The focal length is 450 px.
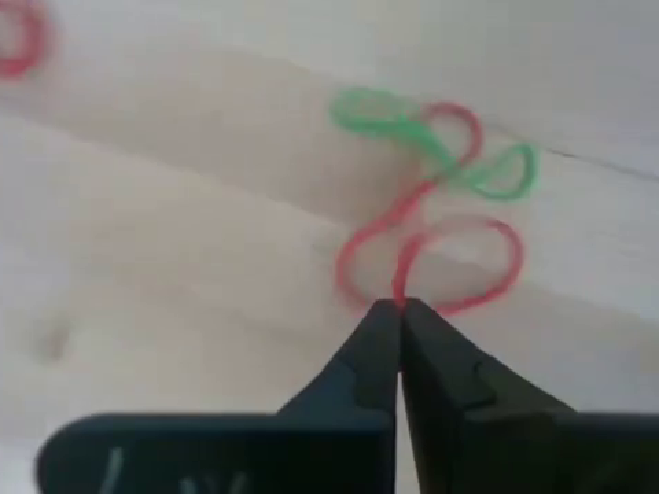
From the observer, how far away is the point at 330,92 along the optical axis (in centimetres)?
15.4

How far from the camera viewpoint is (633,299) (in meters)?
0.148

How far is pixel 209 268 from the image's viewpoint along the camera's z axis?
173 millimetres

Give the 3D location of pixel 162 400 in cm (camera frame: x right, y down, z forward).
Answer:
(-6.9, 6.3, 18.7)

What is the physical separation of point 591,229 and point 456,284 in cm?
4.9

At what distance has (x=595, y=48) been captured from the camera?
13.8cm

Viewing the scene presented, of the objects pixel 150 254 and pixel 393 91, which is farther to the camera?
pixel 150 254

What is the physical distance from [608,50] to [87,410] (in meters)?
0.240

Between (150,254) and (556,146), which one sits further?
(150,254)

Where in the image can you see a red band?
[430, 254]

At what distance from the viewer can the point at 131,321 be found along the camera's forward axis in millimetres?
183

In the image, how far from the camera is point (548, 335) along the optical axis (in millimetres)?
156

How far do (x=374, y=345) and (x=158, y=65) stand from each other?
5.45 inches

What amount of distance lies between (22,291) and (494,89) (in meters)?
0.199

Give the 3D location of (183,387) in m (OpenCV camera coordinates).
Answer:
(-0.059, 0.057, 0.184)

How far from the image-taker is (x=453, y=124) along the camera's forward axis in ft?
0.489

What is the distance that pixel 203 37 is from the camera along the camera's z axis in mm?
158

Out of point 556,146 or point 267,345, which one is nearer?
point 556,146
